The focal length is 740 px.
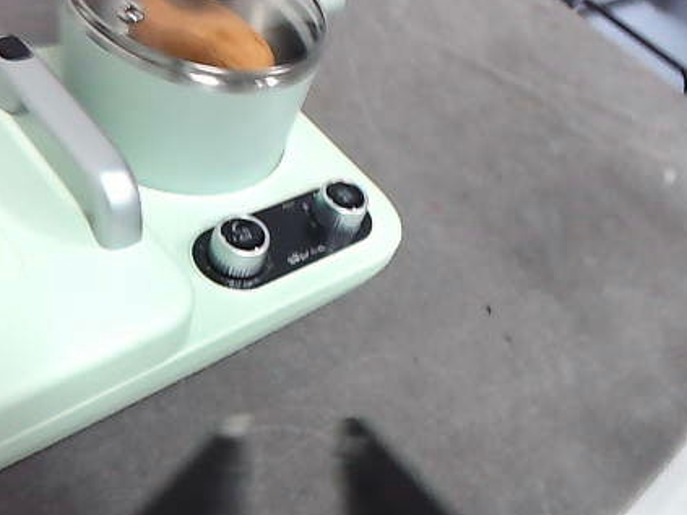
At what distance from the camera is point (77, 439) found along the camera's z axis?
0.39 m

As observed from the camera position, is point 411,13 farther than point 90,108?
Yes

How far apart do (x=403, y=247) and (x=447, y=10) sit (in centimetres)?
40.7

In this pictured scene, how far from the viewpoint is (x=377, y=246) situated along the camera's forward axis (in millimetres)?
476

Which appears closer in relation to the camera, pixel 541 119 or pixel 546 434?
pixel 546 434

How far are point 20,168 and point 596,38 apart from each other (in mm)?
772

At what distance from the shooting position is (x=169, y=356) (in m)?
0.37

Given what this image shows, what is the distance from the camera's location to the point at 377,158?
2.083 ft

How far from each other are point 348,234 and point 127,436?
0.590 feet

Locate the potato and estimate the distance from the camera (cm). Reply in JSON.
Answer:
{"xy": [203, 34], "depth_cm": 43.2}

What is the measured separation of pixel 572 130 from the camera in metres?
0.77

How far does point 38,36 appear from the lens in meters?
0.59

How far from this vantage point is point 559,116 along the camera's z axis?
782 millimetres

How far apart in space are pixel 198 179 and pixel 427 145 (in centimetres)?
28.9

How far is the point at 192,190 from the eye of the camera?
0.45 m

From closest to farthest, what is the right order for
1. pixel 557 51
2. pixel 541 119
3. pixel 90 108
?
pixel 90 108 → pixel 541 119 → pixel 557 51

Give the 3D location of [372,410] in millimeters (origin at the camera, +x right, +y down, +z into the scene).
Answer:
(18, 95, 461)

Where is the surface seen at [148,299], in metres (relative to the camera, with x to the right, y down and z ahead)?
(-0.094, 0.020, 0.350)
